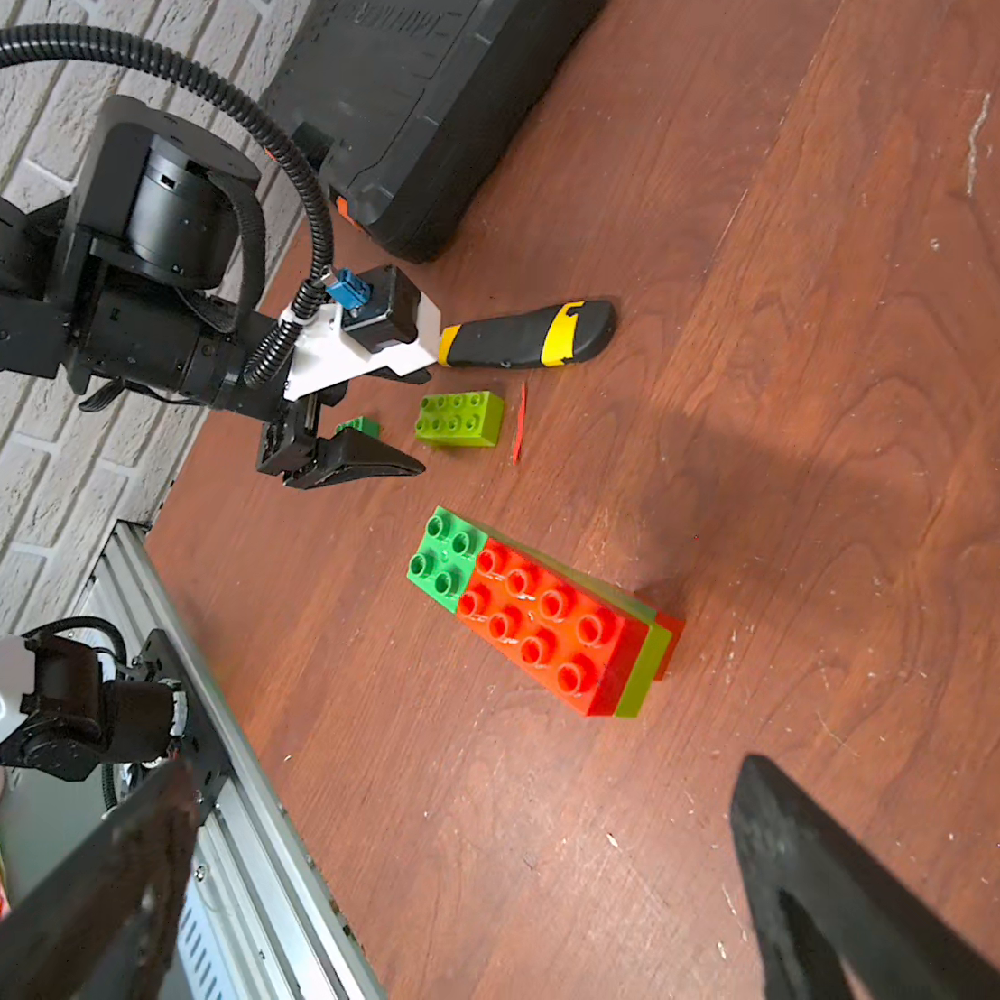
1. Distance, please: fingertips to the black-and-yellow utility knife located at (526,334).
Around 33.7 cm.
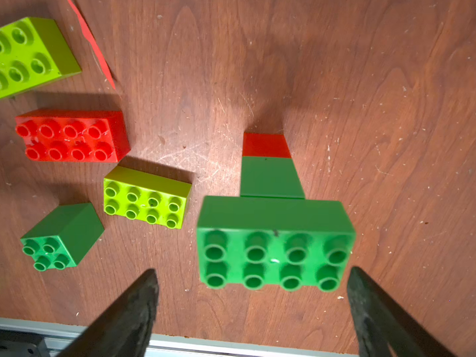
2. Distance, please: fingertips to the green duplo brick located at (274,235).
Around 2.8 cm.
